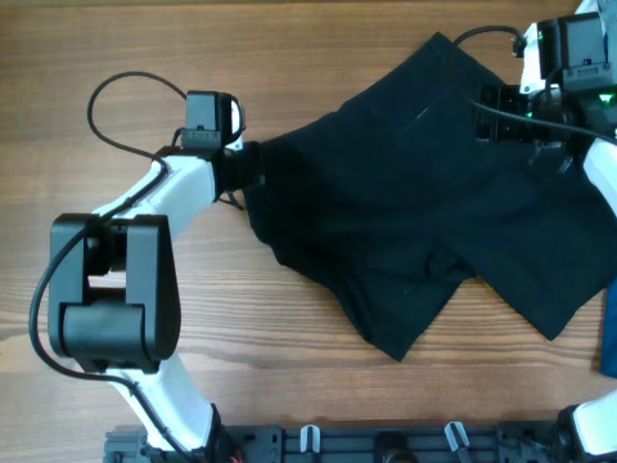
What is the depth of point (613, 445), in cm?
61.5
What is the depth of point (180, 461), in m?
0.684
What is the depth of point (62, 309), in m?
0.485
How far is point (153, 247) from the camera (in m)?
0.484
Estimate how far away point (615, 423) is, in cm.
59.3
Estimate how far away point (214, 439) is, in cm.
69.7
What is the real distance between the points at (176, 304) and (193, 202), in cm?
14.3
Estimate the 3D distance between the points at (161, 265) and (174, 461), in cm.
31.3
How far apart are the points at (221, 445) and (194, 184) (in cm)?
31.6
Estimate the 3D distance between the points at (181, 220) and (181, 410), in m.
0.200
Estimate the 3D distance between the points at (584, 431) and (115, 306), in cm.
51.5
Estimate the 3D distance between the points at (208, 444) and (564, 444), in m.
0.419
